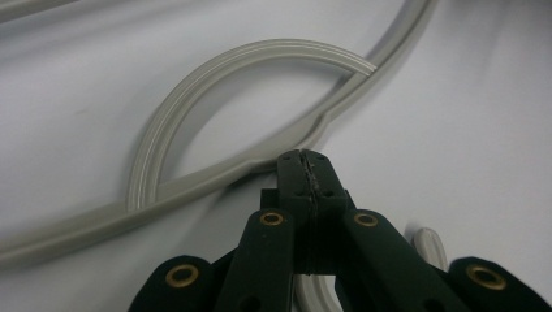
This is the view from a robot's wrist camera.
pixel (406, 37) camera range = 0.172m
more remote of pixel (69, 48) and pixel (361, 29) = pixel (361, 29)
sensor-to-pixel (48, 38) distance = 0.122m
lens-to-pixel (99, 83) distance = 0.119m
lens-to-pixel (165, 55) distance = 0.131m
